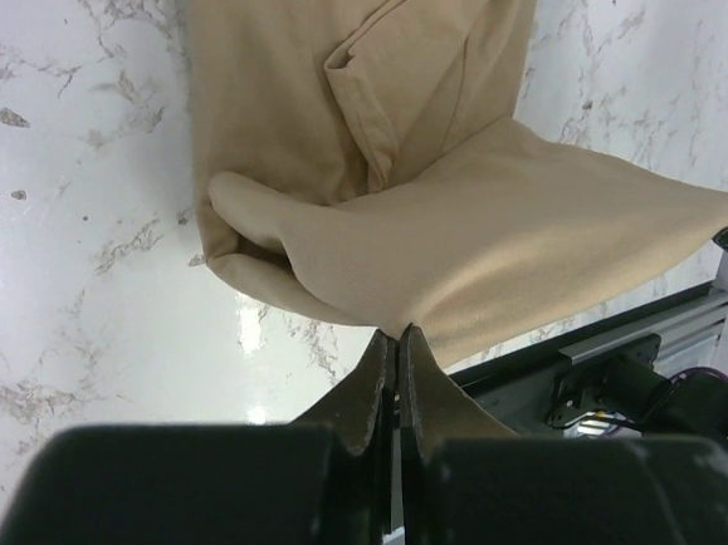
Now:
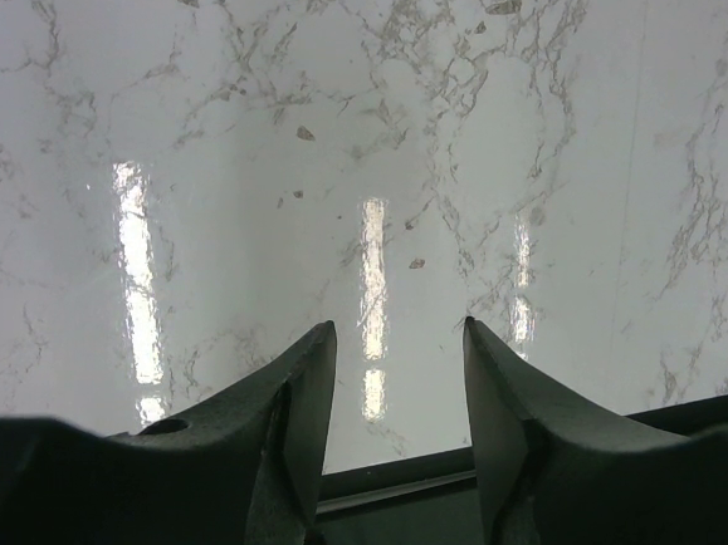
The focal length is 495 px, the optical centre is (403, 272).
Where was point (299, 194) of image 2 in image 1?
[20, 194]
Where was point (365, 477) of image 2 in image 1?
hidden
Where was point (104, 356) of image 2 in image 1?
out of view
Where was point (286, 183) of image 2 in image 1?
out of view
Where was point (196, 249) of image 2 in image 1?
out of view
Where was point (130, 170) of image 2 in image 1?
out of view
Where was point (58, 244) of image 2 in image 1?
out of view
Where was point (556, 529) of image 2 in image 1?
on the gripper
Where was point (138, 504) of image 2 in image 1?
on the gripper
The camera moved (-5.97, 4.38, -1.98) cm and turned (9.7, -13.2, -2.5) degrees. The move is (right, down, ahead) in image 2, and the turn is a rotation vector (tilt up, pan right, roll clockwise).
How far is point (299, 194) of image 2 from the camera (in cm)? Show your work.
In image 1: (20, 194)
Lens distortion: small
Without the rotation = (20, 194) rotated by (-9.7, 13.2, 2.5) degrees = (182, 271)
Disparity in x = 182 - 299 = -117 px
Pixels from centre = 182 - 403 = -221 px
Depth = (focal length * move right - pixels from centre * move ahead) / disparity = (495 * (-5.97) - (-221) * (-1.98)) / (-117) = (-2955.15 - 437.58) / (-117) = -3392.73 / (-117) = 29.0 cm
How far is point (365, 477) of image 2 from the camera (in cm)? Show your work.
In image 1: hidden, so can't triangulate
Estimated depth ≈ 33.6 cm
